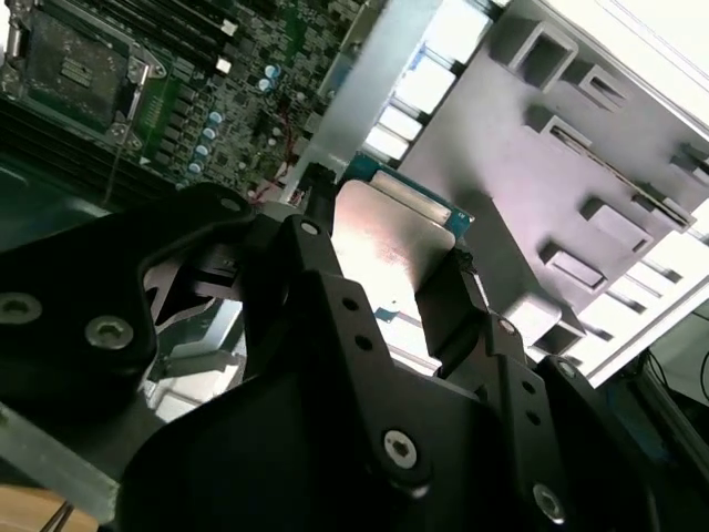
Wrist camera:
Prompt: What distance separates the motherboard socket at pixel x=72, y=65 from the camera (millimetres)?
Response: 284

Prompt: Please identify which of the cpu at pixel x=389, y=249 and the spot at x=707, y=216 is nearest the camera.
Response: cpu at pixel x=389, y=249

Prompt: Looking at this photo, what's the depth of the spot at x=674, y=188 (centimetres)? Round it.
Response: 33

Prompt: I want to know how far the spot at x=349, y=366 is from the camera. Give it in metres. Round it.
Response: 0.07

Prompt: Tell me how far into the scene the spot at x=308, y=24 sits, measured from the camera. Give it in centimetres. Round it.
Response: 27

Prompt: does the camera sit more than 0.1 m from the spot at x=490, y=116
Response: yep

